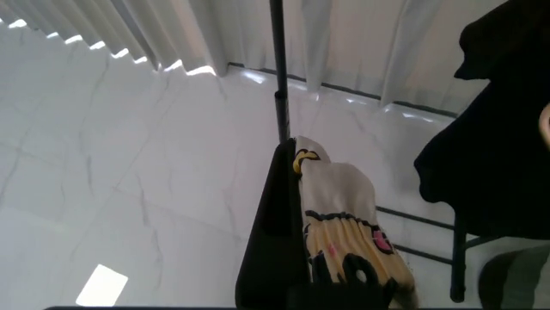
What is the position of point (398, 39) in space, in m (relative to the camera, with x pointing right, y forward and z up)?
(0.529, 1.162, 0.500)

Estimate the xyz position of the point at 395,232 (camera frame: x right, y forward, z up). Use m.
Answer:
(0.528, 1.193, -0.322)

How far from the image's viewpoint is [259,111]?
5.011 ft

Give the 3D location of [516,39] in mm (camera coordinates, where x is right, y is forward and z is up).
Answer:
(435, 489, 211)

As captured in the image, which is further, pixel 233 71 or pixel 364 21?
pixel 233 71

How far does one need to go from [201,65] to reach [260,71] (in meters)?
0.364

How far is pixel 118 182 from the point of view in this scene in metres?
1.381

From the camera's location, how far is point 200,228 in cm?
125.5

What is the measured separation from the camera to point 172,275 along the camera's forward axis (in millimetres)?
1165

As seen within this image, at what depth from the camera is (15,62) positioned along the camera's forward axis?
180.6 cm

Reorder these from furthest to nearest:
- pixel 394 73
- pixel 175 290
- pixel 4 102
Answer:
pixel 4 102 > pixel 394 73 > pixel 175 290

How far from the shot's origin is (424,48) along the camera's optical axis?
1.200 meters

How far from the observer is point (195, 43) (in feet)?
5.011

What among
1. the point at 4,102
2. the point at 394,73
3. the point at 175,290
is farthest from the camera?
the point at 4,102

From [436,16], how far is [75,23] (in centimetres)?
197.4

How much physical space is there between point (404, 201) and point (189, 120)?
1.162m

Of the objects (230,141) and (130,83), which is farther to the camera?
(130,83)

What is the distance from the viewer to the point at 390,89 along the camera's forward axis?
1.379 m

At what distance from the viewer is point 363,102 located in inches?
59.15

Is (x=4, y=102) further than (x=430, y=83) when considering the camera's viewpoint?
Yes

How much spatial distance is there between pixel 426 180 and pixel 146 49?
159.1 cm

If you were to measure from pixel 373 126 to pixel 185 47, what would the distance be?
44.48 inches

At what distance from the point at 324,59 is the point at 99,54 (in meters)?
1.470
